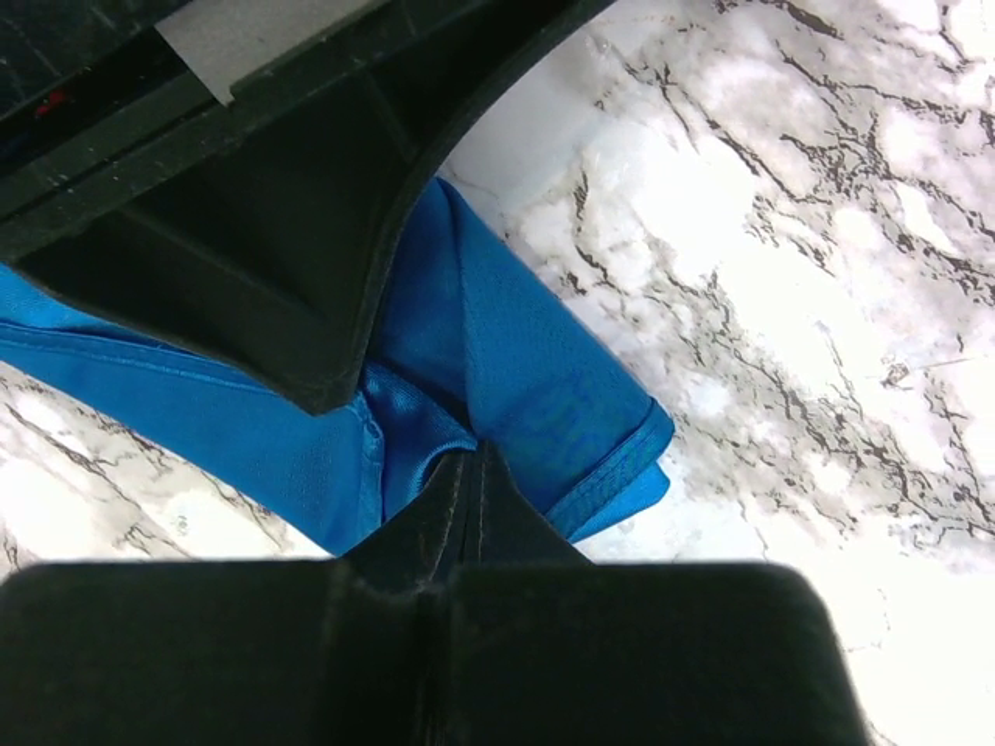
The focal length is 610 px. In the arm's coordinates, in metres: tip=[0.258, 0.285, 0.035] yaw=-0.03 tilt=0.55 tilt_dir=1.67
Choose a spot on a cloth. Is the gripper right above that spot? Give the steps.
Cloth: pixel (478, 356)
Going straight down, the gripper lands at: (485, 423)
Gap right in the picture ≈ 0.001 m
Gap up in the picture ≈ 0.025 m
Picture right, in the arm's axes = (cos(yaw), sin(yaw)) = (cos(-0.03), sin(-0.03)) = (1.000, -0.030)
Picture up, in the arm's axes = (-sin(yaw), cos(yaw)) = (0.030, 1.000)
Move = gap right × picture right + gap up × picture up = 0.001 × (1.000, -0.030) + 0.025 × (0.030, 1.000) = (0.002, 0.025) m
Goal = tip + move = (0.258, 0.285) + (0.002, 0.025) = (0.260, 0.310) m
Distance to move = √(0.002² + 0.025²) = 0.025 m
Lined up (within 0.02 m)? 0.025 ≥ 0.02, so no
